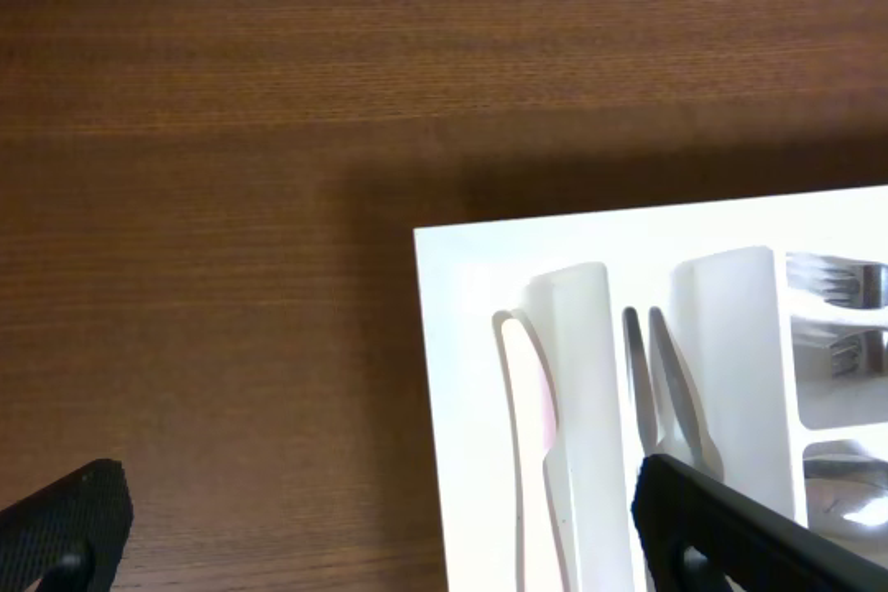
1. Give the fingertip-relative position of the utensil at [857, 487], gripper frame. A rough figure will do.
right 10 inches, then down 6 inches, then forward 6 inches
